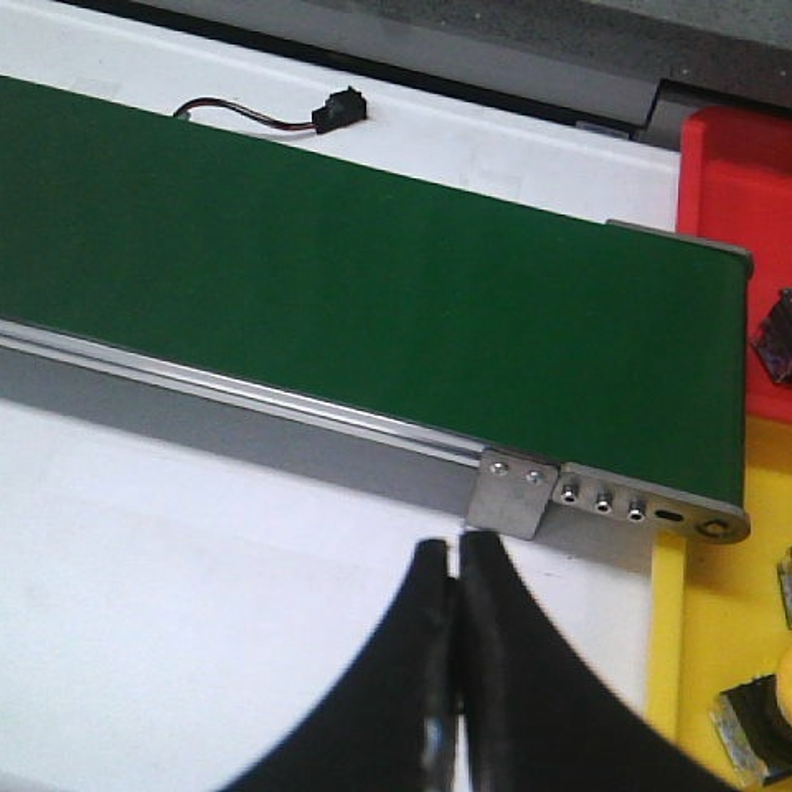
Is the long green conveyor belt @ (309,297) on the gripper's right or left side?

left

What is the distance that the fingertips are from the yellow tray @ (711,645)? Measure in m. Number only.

0.293

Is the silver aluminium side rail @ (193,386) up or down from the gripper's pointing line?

down

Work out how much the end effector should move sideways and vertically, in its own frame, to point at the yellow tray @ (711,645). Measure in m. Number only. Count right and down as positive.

[0.117, 0.174]

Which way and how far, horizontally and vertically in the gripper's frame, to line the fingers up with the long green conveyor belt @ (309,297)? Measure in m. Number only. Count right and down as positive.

[-0.068, 0.027]

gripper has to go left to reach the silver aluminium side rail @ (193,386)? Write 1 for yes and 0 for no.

1

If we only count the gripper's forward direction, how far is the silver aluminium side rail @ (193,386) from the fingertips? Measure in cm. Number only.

23.5

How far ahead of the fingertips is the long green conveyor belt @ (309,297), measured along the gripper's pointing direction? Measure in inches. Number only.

10.6

